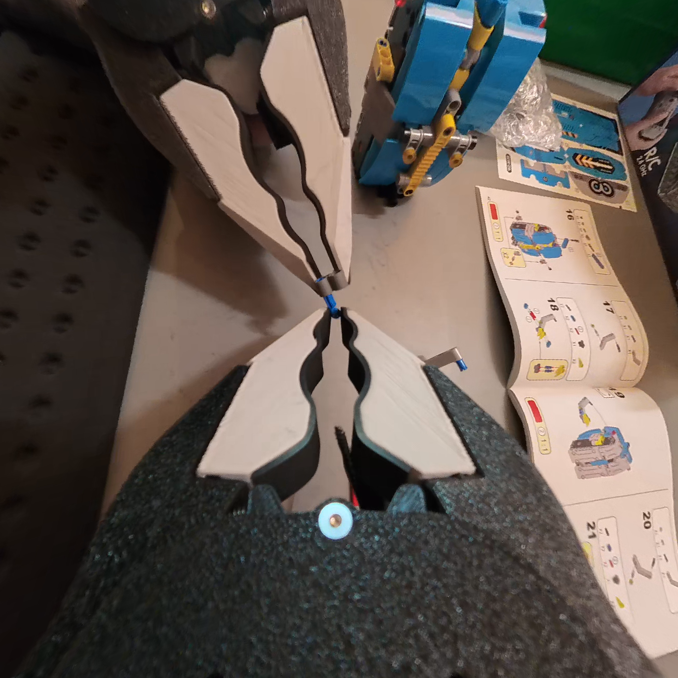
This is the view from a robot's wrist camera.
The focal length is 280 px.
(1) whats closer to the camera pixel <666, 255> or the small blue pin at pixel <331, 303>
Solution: The small blue pin at pixel <331, 303>.
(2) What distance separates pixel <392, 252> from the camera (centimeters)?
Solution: 22.5 cm.
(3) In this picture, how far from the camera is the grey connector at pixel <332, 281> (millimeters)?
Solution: 137 mm.
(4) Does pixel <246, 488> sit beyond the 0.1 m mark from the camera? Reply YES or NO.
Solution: NO.
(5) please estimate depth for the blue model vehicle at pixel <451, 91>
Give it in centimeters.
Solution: 15.2 cm.
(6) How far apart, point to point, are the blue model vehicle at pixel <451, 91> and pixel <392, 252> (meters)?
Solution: 0.099 m.
